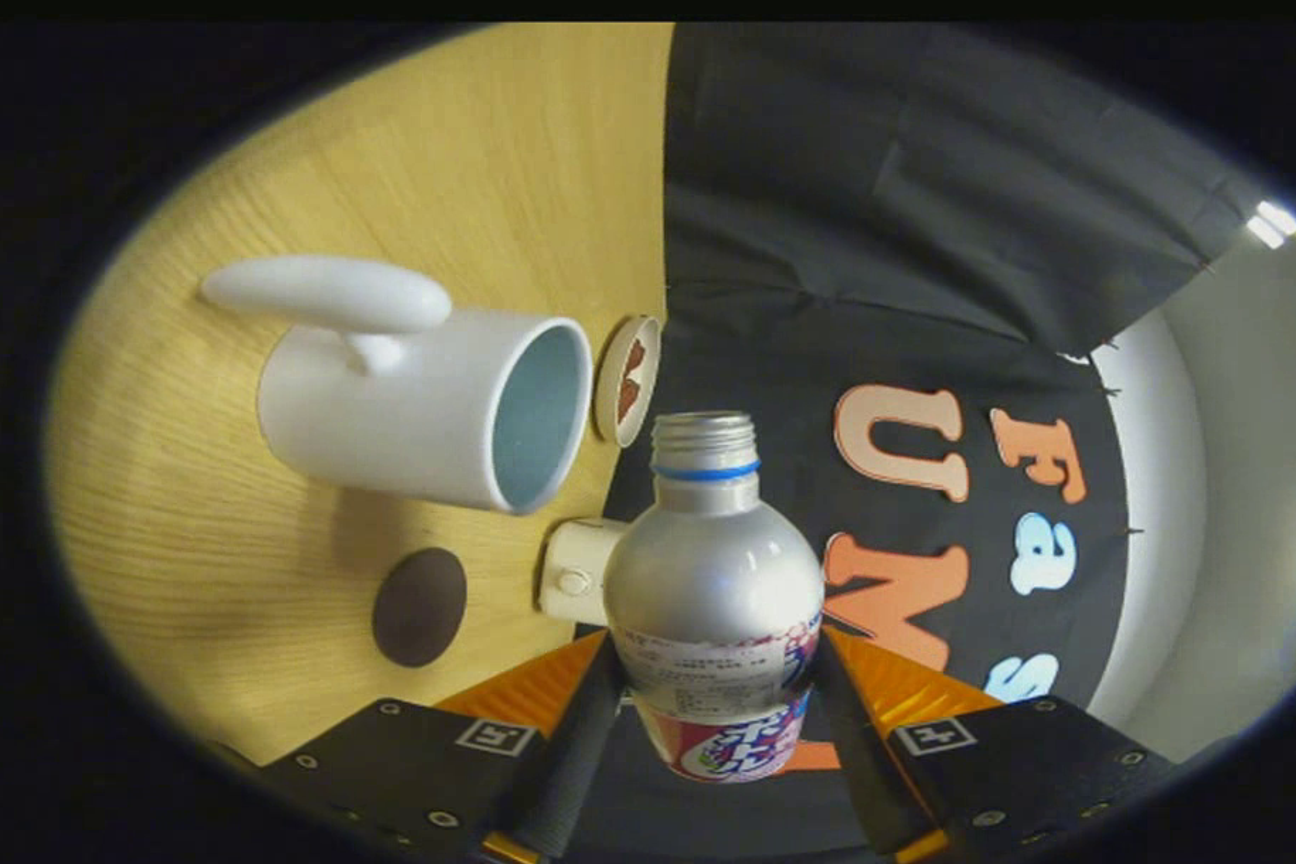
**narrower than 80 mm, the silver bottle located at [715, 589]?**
Yes

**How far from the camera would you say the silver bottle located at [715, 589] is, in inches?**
4.2 in

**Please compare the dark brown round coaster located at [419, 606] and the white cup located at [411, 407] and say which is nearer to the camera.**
The white cup

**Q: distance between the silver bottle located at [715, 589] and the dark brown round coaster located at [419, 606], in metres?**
0.212 m

